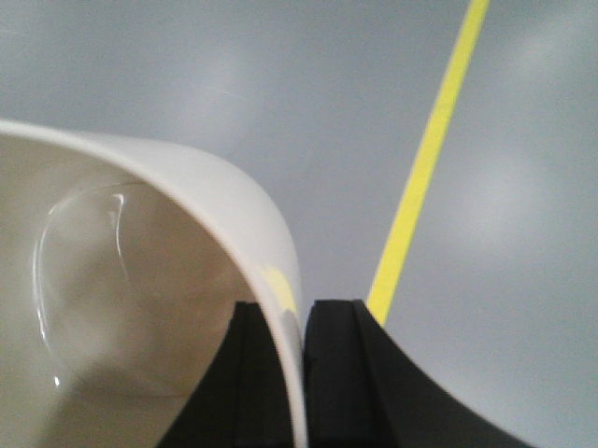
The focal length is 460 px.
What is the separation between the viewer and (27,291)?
166 mm

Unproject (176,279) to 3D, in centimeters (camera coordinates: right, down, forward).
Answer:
(-4.7, 2.7, 17.7)

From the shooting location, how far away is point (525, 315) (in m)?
1.18

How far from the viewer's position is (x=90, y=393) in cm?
17.4

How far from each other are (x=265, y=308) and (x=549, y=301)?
4.304 ft

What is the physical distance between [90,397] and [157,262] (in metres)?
0.06

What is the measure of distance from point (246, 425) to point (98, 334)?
0.13 metres

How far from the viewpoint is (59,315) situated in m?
0.17

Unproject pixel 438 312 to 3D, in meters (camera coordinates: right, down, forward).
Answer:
(0.351, 0.260, 1.163)

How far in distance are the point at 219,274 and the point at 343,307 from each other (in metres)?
0.08

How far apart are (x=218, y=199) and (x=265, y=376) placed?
39 millimetres

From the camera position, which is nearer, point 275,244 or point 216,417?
point 216,417

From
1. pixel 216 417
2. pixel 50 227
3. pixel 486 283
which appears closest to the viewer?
pixel 216 417

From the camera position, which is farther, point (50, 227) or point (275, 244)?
point (50, 227)

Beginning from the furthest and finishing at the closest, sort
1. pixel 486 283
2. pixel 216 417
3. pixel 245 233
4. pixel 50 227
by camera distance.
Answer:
1. pixel 486 283
2. pixel 50 227
3. pixel 245 233
4. pixel 216 417

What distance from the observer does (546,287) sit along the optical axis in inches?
47.69

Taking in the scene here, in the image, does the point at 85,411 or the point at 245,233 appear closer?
the point at 245,233

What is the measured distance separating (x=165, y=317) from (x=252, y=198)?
77 mm

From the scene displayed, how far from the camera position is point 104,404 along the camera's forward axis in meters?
0.17

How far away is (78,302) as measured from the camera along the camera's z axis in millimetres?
173

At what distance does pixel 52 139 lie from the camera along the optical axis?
89 millimetres

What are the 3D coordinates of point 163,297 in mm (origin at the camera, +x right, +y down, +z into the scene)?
(-52, 34, 179)

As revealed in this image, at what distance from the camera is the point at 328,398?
0.262ft
